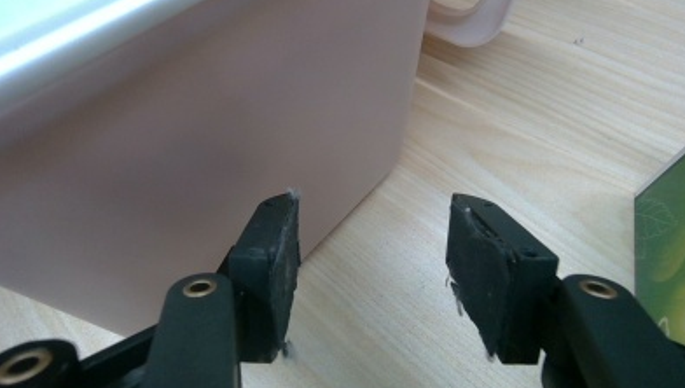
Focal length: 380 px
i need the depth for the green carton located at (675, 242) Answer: The green carton located at (675, 242) sits about 5.7 inches away.
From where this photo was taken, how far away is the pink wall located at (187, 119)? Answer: 3.2 inches or so.
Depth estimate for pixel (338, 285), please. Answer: It's 6.6 inches away.
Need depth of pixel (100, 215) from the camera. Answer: Maybe 3.1 inches.
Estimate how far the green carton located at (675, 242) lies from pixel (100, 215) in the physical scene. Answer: Roughly 7.5 inches.
